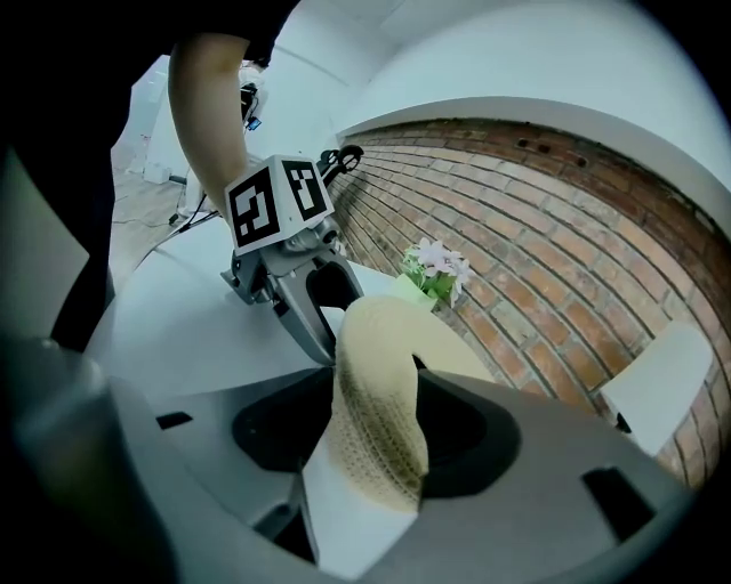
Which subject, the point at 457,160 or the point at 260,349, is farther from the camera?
the point at 457,160

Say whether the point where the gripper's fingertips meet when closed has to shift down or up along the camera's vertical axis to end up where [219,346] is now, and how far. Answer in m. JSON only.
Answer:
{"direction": "down", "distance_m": 0.025}

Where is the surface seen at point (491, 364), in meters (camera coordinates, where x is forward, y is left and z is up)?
(0.341, -0.294, -0.182)

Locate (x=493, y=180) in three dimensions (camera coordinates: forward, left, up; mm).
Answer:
(407, -384, 331)

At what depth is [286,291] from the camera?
5.30 inches

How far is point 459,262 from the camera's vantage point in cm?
38.1

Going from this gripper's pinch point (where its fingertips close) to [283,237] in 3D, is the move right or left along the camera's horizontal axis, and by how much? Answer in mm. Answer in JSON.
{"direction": "left", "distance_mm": 53}

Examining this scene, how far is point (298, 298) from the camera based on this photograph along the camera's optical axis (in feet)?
0.462

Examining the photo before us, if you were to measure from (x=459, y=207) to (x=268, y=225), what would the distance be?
577mm

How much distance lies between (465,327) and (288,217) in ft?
1.520

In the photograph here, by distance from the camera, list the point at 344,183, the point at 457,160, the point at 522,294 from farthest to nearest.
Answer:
the point at 344,183
the point at 457,160
the point at 522,294

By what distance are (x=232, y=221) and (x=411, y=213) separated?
2.189 feet

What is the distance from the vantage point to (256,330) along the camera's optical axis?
0.226 meters

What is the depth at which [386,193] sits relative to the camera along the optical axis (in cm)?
83.9

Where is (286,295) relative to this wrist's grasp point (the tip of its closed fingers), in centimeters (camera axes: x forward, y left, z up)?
(2.8, 6.1, 4.7)

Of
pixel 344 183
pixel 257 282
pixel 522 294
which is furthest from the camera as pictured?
pixel 344 183

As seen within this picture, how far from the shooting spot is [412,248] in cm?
44.6

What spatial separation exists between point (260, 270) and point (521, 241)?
1.726 ft

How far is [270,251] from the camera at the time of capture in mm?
130

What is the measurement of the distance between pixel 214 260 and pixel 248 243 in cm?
23.9

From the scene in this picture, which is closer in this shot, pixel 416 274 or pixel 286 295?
pixel 286 295

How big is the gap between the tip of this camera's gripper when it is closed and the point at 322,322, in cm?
6.2

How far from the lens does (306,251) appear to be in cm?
16.1

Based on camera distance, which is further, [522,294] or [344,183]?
[344,183]

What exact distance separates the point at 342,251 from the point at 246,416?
2.865ft

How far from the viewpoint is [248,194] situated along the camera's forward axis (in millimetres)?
110

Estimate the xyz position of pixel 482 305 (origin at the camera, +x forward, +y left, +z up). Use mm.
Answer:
(393, -291, -42)
